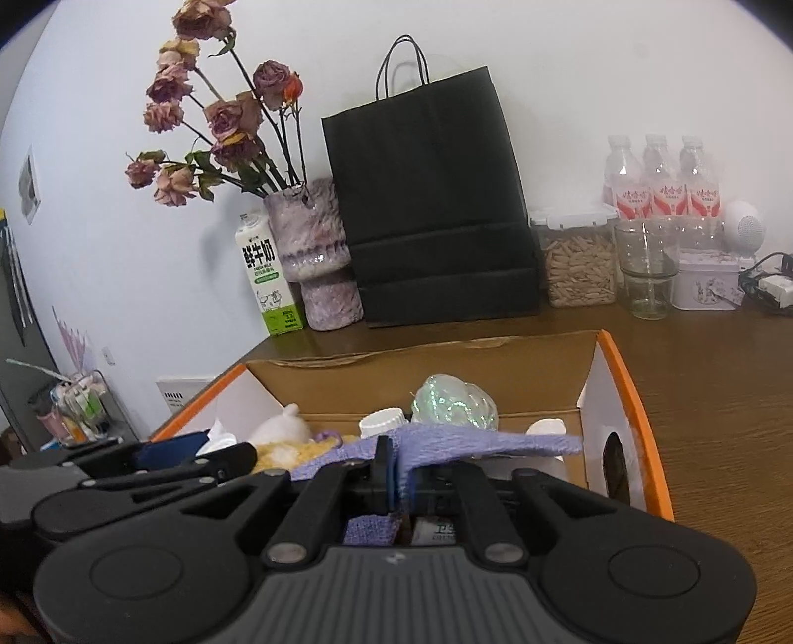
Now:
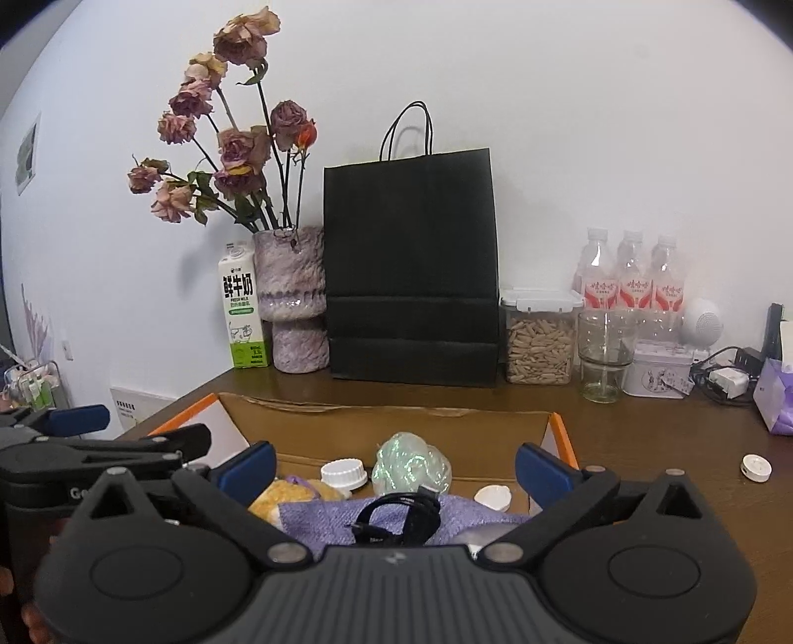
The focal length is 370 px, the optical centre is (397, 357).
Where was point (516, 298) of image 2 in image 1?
[545, 217]
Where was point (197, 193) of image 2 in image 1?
[198, 173]
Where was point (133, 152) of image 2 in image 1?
[126, 150]
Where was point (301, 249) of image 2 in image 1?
[314, 203]
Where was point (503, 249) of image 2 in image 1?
[524, 170]
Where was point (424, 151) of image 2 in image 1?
[421, 83]
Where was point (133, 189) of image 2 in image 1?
[134, 185]
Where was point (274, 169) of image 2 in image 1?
[270, 131]
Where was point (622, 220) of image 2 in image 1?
[643, 125]
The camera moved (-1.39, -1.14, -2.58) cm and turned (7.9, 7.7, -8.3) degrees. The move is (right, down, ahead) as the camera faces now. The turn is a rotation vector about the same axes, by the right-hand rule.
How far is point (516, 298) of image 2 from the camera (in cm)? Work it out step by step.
Match in image 1: (545, 217)
Lens distortion: too large to triangulate
Depth ≈ 47.6 cm
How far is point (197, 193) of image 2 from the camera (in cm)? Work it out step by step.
Match in image 1: (198, 173)
Lens distortion: too large to triangulate
Depth ≈ 51.6 cm
